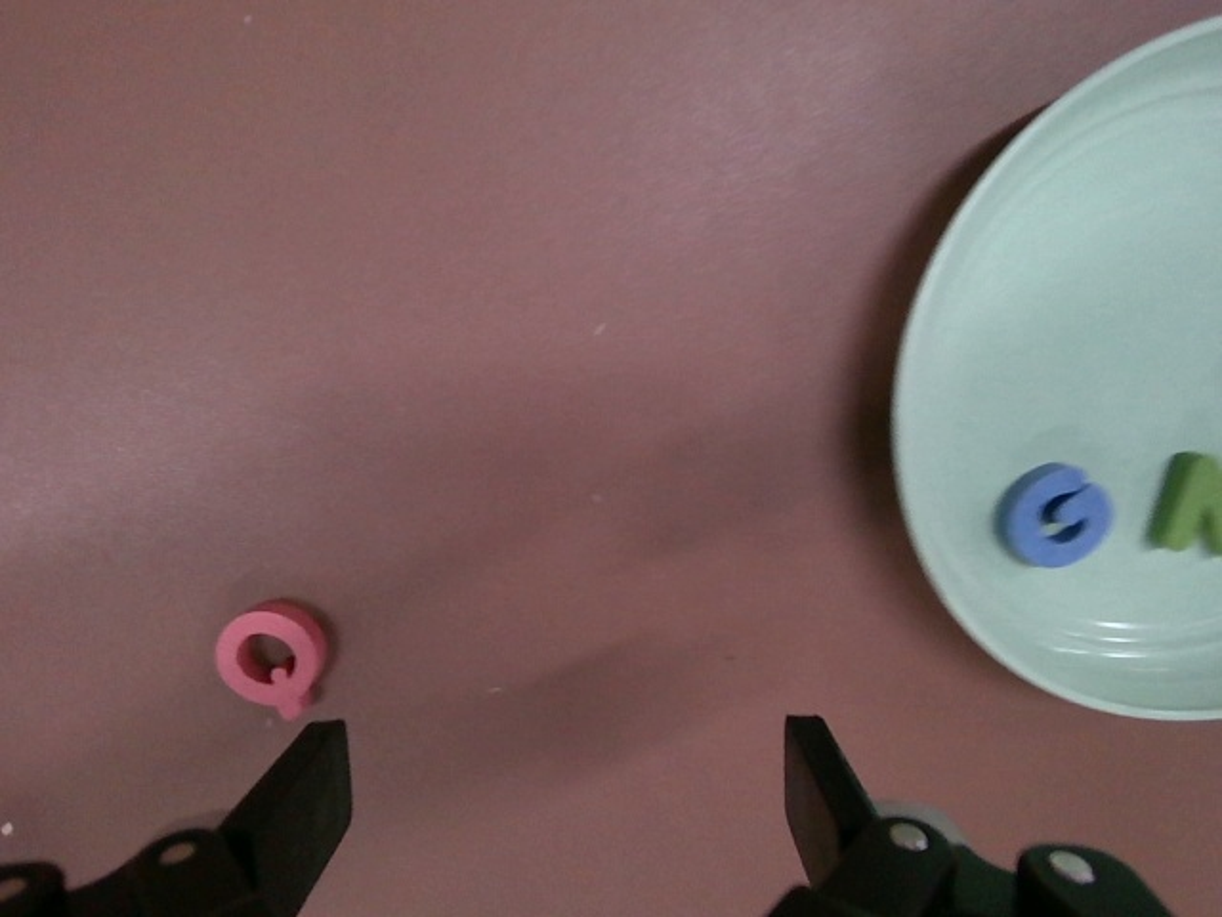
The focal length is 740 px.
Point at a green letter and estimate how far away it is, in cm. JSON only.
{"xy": [1188, 501], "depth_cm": 22.8}
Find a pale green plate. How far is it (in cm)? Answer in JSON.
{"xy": [1070, 287], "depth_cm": 22.0}
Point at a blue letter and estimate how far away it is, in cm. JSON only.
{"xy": [1054, 512], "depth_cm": 22.9}
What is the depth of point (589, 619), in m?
0.24
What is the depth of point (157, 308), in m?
0.22
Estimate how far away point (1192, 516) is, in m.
0.23
